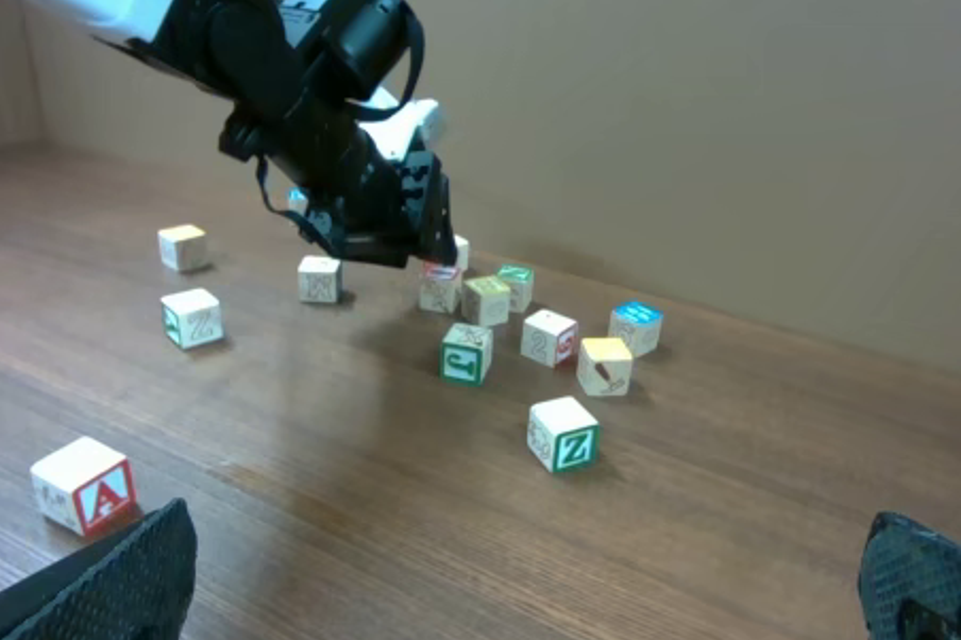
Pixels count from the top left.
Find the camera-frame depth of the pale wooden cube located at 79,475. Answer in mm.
319 millimetres
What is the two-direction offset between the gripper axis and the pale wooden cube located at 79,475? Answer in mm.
left by 211 millimetres, down by 140 millimetres
